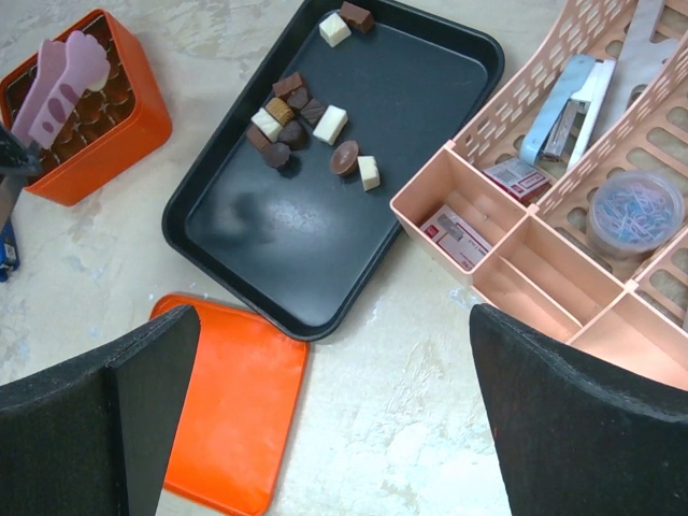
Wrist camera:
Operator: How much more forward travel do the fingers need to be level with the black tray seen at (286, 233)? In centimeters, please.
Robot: Roughly 24.8cm.
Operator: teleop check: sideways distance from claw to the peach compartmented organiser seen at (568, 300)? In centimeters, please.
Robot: Estimate: 19.1cm right.
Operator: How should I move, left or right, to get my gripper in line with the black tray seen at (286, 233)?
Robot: Left, I think.
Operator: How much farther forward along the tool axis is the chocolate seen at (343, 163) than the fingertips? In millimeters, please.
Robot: I'd say 287mm.
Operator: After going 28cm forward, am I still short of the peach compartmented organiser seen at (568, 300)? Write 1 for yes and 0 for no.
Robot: 0
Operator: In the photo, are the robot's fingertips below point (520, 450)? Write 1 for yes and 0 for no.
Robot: 0.
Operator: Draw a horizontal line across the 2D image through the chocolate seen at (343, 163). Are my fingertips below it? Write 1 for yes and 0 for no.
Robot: 1.
